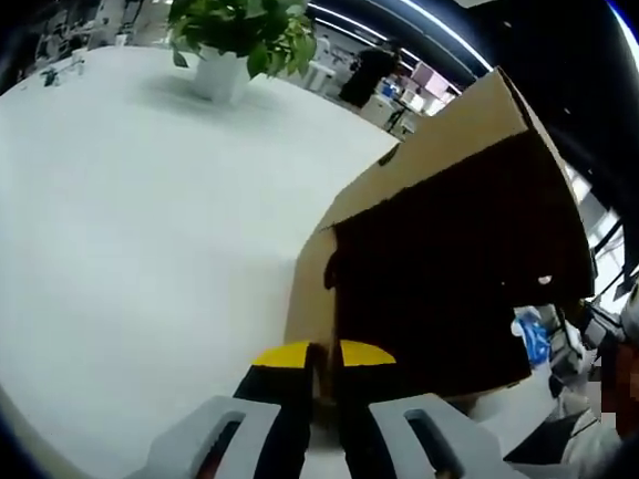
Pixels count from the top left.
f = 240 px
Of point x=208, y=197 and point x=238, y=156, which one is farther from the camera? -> point x=238, y=156
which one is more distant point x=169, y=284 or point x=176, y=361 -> point x=169, y=284
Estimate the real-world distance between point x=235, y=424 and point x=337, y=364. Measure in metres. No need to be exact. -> 0.05
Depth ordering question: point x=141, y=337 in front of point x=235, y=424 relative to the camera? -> No.
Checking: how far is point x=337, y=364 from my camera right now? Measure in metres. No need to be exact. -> 0.09
